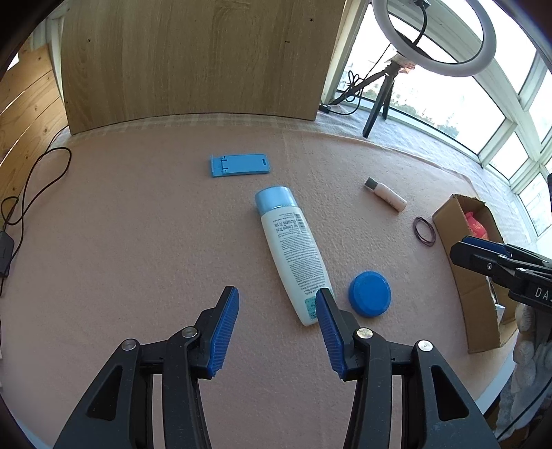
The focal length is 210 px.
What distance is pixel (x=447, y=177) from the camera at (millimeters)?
405 millimeters.

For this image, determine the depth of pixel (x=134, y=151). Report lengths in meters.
0.258 meters.

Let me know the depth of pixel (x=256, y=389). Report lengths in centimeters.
14.8 centimeters, roughly.

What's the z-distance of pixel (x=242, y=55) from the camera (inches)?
Around 10.1 inches.

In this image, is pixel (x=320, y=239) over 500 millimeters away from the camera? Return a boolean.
false

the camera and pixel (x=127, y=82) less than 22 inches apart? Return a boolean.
true

